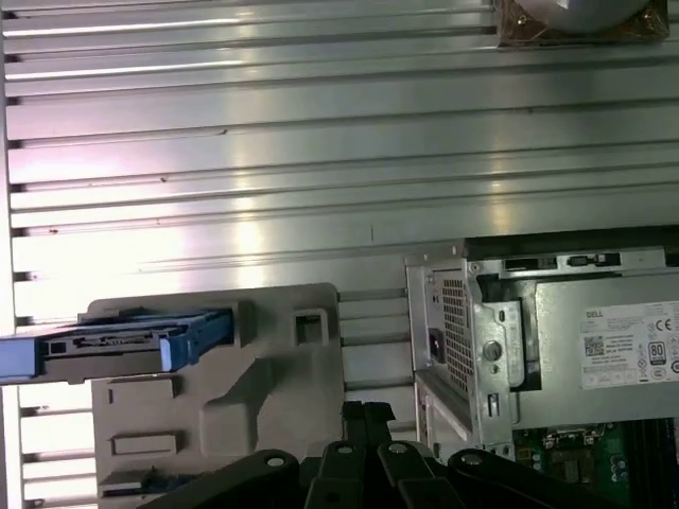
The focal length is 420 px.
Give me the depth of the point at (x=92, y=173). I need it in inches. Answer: 14.8 in
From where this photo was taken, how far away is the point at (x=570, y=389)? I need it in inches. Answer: 8.7 in
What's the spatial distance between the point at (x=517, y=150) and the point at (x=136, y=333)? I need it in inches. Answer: 13.6 in
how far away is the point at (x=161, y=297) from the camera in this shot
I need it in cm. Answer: 36.9 cm
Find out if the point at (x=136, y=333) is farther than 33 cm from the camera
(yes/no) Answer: no
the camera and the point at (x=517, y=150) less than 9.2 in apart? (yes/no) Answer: no
